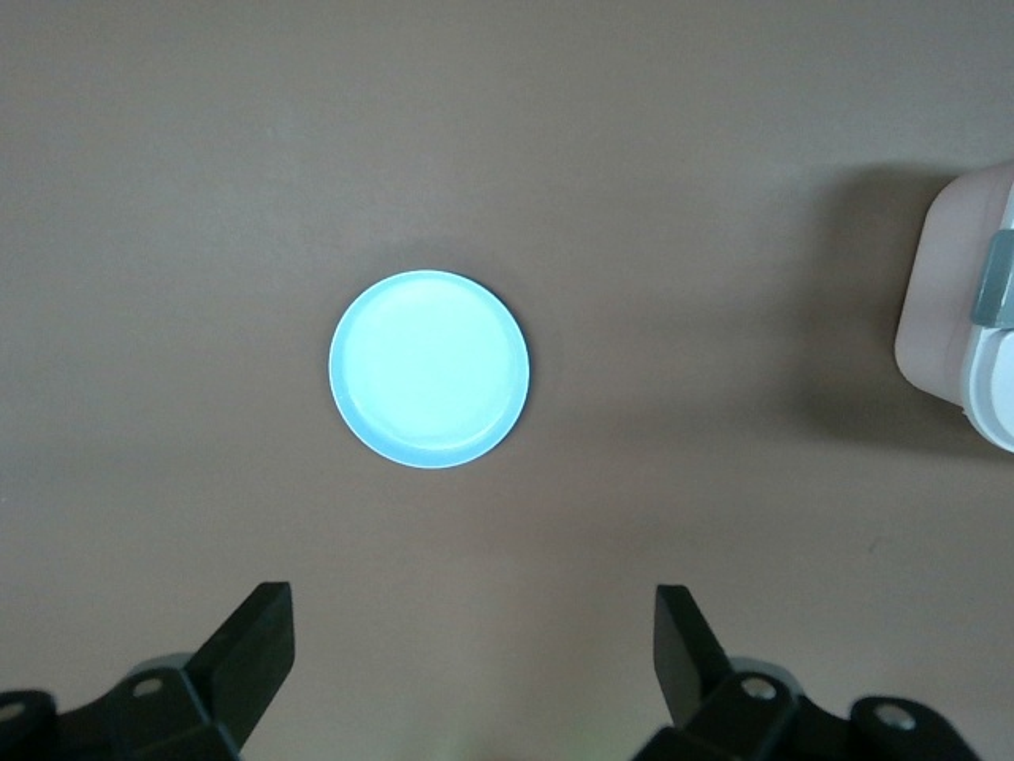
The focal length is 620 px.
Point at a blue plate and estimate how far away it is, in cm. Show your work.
Location: (428, 347)
Edge pixels: (330, 369), (528, 369)
Apparent span = 528 - 330 = 198 px
Actual span ≈ 18.6 cm
Depth = focal length × actual span / apparent span = 620 × 18.6 / 198 = 58.2 cm
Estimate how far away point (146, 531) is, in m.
0.633
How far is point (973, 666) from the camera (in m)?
0.635
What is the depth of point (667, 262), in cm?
56.2
